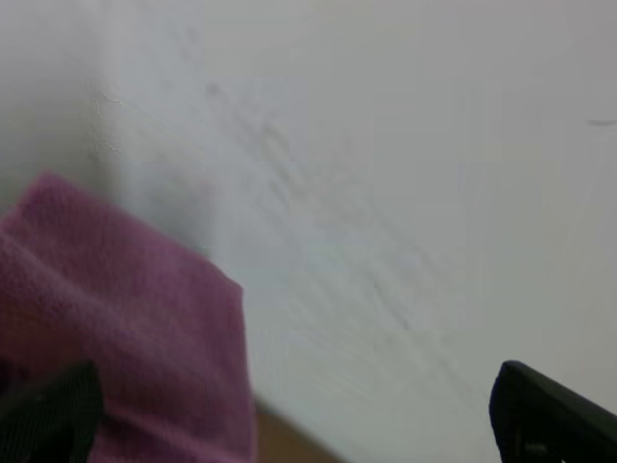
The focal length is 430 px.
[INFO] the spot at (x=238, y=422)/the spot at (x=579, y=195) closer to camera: The spot at (x=238, y=422)
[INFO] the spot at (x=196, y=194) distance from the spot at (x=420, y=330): 7.4 inches
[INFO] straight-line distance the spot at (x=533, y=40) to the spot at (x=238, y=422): 8.4 inches
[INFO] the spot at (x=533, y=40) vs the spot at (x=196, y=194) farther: The spot at (x=196, y=194)
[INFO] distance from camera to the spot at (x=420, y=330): 12.5 inches
